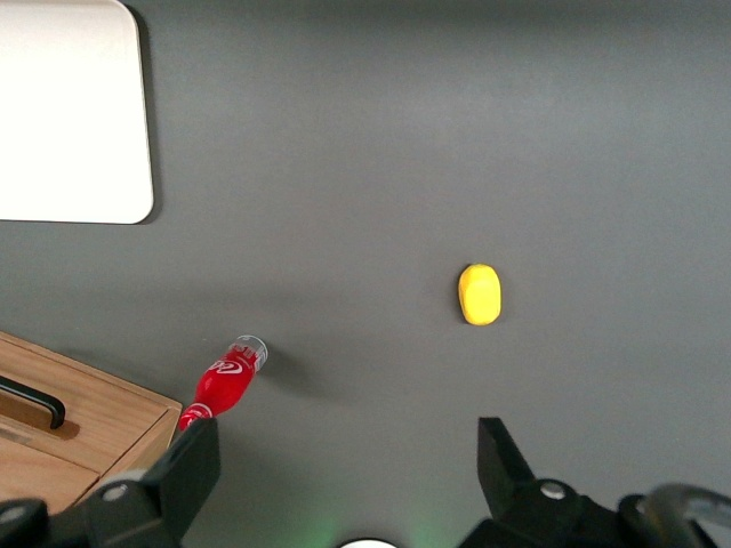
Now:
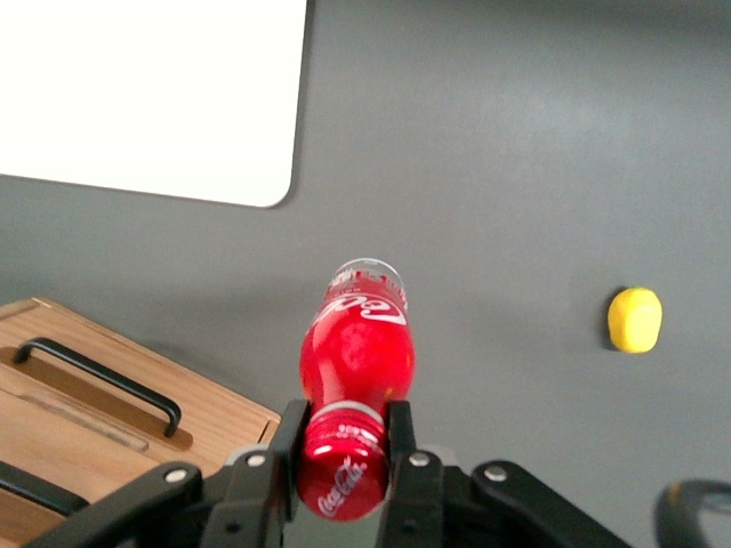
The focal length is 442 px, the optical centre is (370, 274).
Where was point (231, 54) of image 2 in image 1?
[84, 92]
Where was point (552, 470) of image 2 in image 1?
[434, 438]
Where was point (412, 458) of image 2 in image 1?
on the gripper
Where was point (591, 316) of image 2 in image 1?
[445, 294]
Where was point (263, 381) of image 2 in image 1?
[163, 375]
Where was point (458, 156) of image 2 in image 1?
[297, 160]
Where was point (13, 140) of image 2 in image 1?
out of view
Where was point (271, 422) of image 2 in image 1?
[170, 411]
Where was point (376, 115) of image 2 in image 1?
[218, 132]
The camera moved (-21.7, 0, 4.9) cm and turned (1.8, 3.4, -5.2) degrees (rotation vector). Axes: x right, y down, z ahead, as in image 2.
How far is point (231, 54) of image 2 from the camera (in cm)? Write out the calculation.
In image 1: (84, 92)
Lens distortion: small
Without the rotation = (84, 92) rotated by (-1.8, -3.4, 5.2) degrees = (67, 74)
Parallax in x = 67 - 231 = -164 px
Pixels from centre = 67 - 370 = -303 px
Depth = (focal length × move right - pixels from centre × move ahead) / parallax = (442 × (-21.7) - (-303) × 4.9) / (-164) = (-9591.4 - (-1484.7)) / (-164) = -8106.7 / (-164) = 49.4 cm
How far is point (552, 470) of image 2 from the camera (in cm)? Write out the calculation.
In image 1: (434, 438)
Lens distortion: small
Without the rotation = (434, 438) rotated by (-1.8, -3.4, 5.2) degrees = (392, 457)
Parallax in x = 392 - 552 = -160 px
Pixels from centre = 392 - 370 = 22 px
Depth = (focal length × move right - pixels from centre × move ahead) / parallax = (442 × (-21.7) - 22 × 4.9) / (-160) = (-9591.4 - 107.8) / (-160) = -9699.2 / (-160) = 60.6 cm
